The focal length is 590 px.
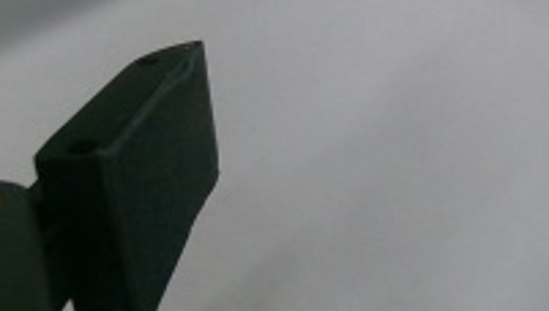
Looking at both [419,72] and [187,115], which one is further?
[419,72]

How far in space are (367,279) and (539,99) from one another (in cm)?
8.0

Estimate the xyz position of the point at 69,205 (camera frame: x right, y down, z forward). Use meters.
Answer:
(-0.025, 0.006, 0.079)

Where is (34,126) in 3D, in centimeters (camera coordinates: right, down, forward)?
(-6.4, -0.8, 17.4)

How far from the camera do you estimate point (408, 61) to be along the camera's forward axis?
18.3 centimetres

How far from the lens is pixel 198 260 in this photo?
0.16 metres

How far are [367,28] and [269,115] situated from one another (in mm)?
45

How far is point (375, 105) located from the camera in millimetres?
177

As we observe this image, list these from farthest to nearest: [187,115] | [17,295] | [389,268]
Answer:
[389,268] → [187,115] → [17,295]

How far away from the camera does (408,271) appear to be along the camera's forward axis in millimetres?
156

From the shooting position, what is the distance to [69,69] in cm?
18.1

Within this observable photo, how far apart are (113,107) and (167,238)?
0.02 meters

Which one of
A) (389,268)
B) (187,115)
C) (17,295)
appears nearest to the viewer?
(17,295)

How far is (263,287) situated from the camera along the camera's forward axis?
0.15 metres

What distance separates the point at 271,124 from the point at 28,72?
0.07 meters

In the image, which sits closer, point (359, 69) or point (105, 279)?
point (105, 279)

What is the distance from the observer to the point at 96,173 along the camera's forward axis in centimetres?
7.6

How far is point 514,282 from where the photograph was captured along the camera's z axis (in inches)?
6.10

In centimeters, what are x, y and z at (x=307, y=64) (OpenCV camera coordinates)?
(1.0, -2.8, 18.2)

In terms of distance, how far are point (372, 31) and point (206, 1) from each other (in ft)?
0.18

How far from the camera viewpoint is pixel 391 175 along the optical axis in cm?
16.7

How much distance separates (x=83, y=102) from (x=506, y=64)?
0.13 m

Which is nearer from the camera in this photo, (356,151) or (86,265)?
(86,265)
